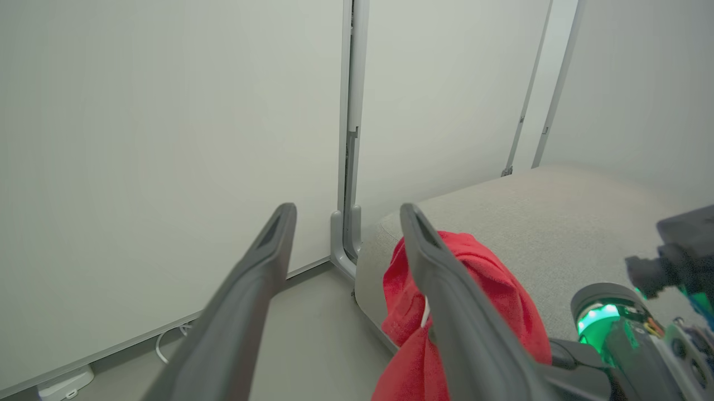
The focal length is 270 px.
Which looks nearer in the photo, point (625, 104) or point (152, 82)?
point (152, 82)

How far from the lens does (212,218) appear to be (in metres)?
0.610

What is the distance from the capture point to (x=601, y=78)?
106.0 cm

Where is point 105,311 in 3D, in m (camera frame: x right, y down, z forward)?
(-0.517, 0.244, 0.530)

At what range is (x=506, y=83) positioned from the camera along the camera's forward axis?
1.160 m

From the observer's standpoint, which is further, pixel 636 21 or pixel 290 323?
pixel 636 21

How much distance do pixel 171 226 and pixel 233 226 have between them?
12.8 centimetres

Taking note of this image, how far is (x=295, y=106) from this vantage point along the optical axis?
25.30 inches

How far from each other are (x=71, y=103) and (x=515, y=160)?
1.652 m

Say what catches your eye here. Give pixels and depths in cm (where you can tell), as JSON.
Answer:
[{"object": "seat", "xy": [558, 222], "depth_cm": 55.7}, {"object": "clothing", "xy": [491, 295]}]

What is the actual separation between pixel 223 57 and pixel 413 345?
581 millimetres

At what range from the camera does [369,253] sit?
0.601m

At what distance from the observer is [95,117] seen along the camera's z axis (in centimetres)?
42.9

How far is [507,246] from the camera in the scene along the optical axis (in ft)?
1.576

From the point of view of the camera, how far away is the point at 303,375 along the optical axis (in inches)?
23.98

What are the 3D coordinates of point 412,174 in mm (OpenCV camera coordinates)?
(203, -66, 1005)

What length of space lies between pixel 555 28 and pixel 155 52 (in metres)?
1.469

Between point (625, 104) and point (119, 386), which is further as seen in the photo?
point (625, 104)
